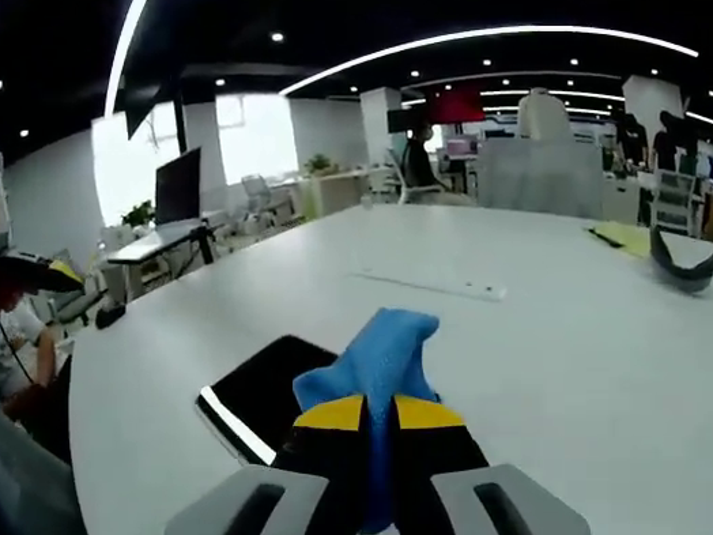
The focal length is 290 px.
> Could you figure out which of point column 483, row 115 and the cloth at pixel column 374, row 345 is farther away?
Between point column 483, row 115 and the cloth at pixel column 374, row 345, the one lying at greater depth is point column 483, row 115.
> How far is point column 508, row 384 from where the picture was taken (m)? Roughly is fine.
From where the picture was taken, point column 508, row 384 is about 0.24 m away.
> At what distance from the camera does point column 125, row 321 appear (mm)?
Point column 125, row 321 is at a depth of 483 mm.
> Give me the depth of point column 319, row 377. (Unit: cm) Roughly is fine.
From where the picture was taken, point column 319, row 377 is about 13 cm away.
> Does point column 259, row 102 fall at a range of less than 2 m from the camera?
no
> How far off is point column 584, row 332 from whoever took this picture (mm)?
Point column 584, row 332 has a depth from the camera of 270 mm.
